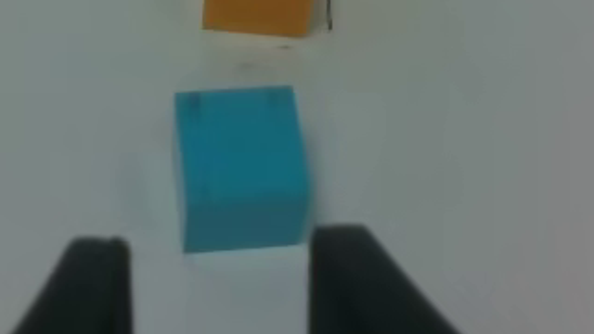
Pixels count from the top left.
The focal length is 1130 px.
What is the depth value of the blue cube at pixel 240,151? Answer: 360 millimeters
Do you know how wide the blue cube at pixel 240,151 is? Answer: 40 millimeters
